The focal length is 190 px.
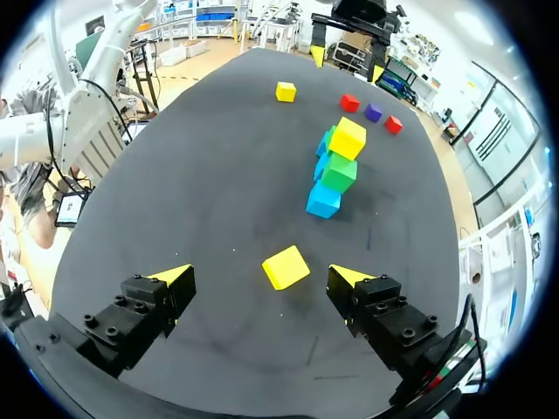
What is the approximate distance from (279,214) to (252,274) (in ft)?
0.241

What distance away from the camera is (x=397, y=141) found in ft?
1.102

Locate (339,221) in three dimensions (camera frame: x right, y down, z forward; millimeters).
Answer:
(88, 22, 216)

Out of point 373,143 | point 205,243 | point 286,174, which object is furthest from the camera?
point 373,143

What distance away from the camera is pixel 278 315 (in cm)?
15.7

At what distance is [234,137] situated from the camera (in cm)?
25.5

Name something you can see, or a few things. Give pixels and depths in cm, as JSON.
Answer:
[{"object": "loose yellow cube", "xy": [286, 267], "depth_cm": 15.2}]

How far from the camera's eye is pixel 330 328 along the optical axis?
15.5cm

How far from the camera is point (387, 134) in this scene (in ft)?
1.111

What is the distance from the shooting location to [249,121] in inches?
10.89

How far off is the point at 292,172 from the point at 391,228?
16.8 cm

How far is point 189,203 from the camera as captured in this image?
0.650ft

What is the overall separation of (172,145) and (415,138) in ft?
1.908

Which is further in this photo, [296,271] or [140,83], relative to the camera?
[140,83]

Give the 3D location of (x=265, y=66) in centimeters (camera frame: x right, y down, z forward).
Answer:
(-0.5, -37.8, 40.9)

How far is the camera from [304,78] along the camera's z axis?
1.315 ft

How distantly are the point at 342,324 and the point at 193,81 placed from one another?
238.0 centimetres

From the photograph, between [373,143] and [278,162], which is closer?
[278,162]
